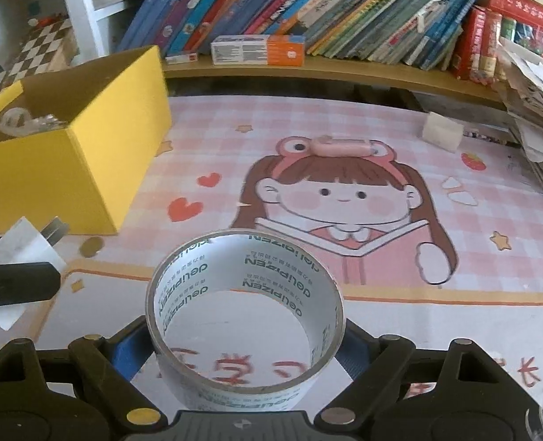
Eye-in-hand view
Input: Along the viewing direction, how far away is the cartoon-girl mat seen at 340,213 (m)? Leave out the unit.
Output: 0.305
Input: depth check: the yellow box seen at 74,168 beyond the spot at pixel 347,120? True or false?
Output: false
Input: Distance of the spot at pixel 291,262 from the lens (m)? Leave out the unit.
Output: 0.147
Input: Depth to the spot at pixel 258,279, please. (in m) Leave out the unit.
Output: 0.157
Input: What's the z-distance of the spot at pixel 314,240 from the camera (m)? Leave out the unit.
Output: 0.282
